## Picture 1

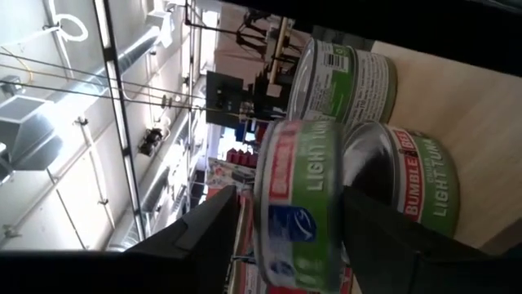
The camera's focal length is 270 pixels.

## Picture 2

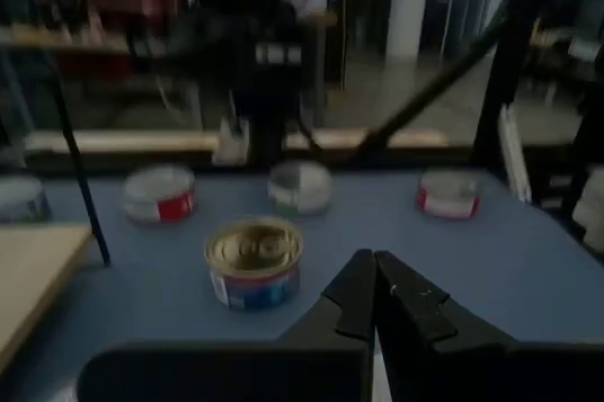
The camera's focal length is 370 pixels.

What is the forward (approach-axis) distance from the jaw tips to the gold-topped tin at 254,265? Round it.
7 inches

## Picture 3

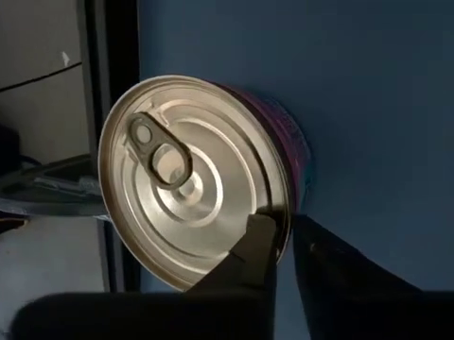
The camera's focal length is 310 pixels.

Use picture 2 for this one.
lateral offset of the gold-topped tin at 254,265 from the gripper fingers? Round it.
3 inches left

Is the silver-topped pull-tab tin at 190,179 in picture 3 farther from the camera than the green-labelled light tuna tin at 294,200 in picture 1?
yes

